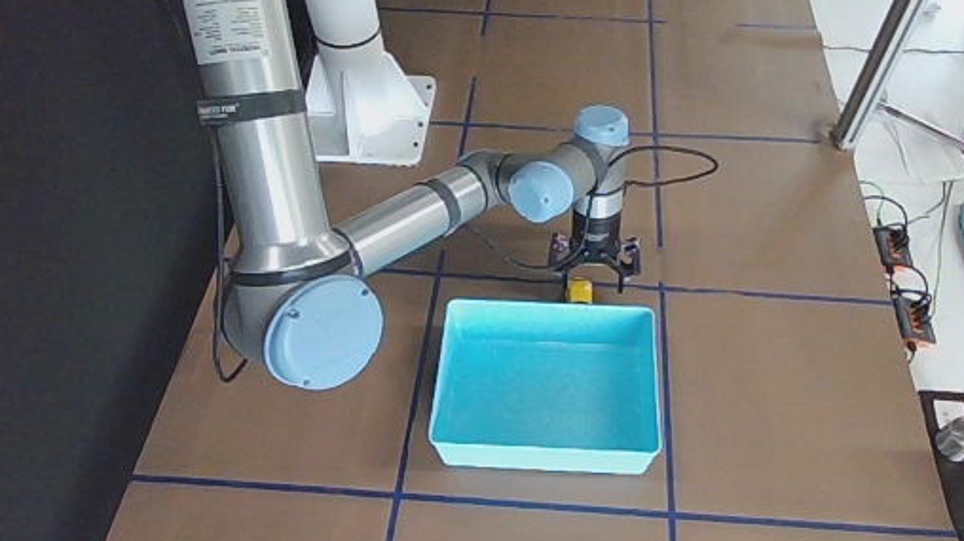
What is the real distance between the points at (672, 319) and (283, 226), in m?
0.733
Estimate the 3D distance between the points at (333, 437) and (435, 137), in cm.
67.4
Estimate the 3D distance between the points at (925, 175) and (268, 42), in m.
1.436
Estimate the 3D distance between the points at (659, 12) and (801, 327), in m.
0.927
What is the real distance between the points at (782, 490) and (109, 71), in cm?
116.7
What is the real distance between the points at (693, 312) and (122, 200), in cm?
95.1
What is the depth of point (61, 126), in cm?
93.8
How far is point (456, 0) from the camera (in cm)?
174.4
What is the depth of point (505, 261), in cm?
127.4
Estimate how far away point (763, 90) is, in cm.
155.2
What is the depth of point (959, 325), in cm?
131.4
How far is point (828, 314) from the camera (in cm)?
120.8
